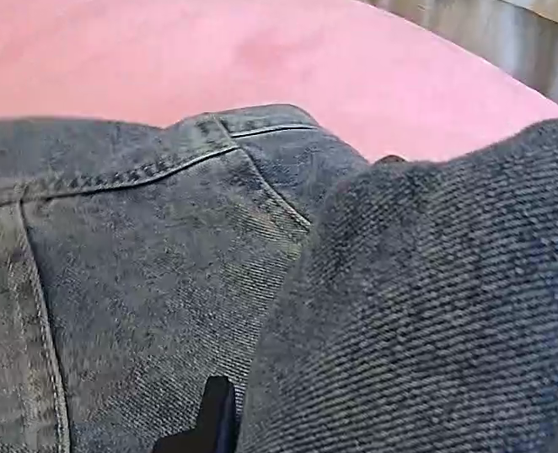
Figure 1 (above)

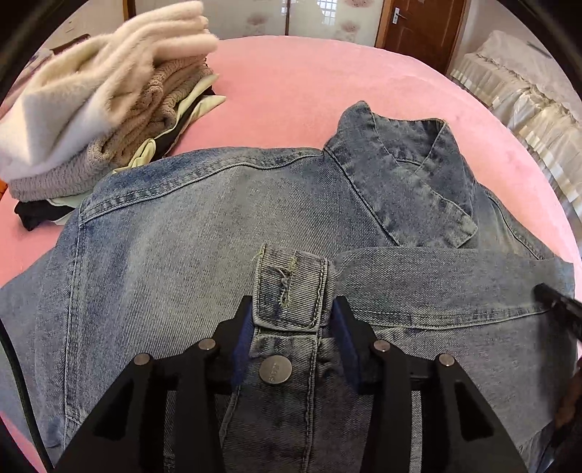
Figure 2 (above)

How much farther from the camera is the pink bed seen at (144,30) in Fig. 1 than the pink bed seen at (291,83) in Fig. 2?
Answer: 0.232 m
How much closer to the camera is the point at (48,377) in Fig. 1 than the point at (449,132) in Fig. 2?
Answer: 0.022 m
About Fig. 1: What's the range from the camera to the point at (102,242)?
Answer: 0.172 m
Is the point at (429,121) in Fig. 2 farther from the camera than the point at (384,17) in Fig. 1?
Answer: No
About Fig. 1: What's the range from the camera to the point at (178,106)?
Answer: 0.379 m
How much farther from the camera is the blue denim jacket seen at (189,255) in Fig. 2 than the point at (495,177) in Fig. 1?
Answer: 0.055 m
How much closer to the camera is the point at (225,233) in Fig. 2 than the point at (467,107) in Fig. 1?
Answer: 0.262 m
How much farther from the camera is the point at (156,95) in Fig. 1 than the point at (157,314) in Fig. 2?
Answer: 0.296 m
